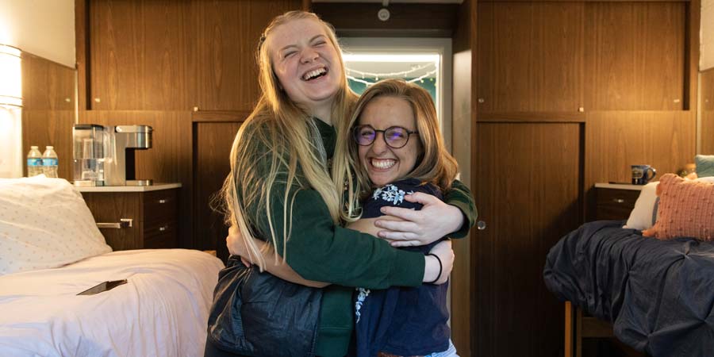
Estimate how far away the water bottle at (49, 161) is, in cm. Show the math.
Endpoints: (50, 145), (50, 177)
Physical size ~ 18.2 cm
Size in the image = 177 - 145 = 32 px
Focal length ~ 520 px
Distance = focal length * physical size / size in the image = 520 * 18.2 / 32 = 295.8 cm
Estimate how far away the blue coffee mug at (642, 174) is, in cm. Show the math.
Endpoints: (631, 173), (656, 173)
Physical size ~ 16.0 cm
Size in the image = 656 - 631 = 25 px
Distance = focal length * physical size / size in the image = 520 * 16.0 / 25 = 332.8 cm
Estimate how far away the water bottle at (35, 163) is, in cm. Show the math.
Endpoints: (33, 145), (33, 176)
Physical size ~ 17.0 cm
Size in the image = 176 - 145 = 31 px
Distance = focal length * physical size / size in the image = 520 * 17.0 / 31 = 285.2 cm
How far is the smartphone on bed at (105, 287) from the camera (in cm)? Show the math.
Endpoints: (76, 295), (127, 280)
Physical size ~ 20.5 cm
Size in the image = sqrt((127 - 76)**2 + (295 - 280)**2) = 53 px
Distance = focal length * physical size / size in the image = 520 * 20.5 / 53 = 201.1 cm
